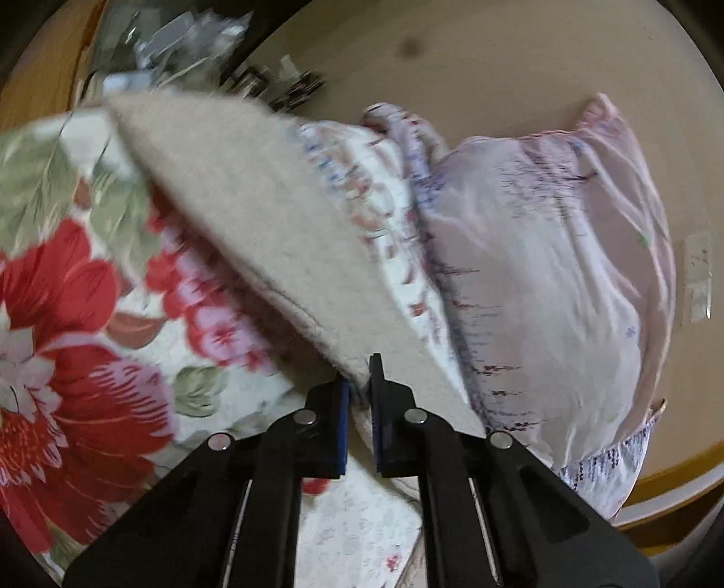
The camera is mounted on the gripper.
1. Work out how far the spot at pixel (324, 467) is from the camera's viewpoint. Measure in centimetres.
Approximately 6.6 cm.
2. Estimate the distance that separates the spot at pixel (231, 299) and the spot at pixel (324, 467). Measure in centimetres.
Approximately 7.3 cm.
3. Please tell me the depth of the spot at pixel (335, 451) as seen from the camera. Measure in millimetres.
Approximately 70 mm.
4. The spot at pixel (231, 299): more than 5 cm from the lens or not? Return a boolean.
True
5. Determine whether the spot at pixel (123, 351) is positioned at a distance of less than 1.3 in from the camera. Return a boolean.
False
